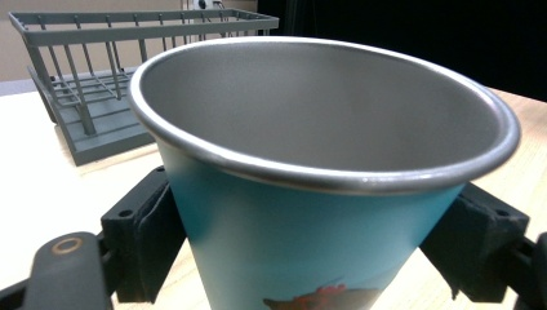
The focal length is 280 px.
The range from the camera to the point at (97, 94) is 11 in.
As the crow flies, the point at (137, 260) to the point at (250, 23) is 11 in.
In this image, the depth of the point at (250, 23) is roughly 11 in.
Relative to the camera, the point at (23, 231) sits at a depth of 7 in.
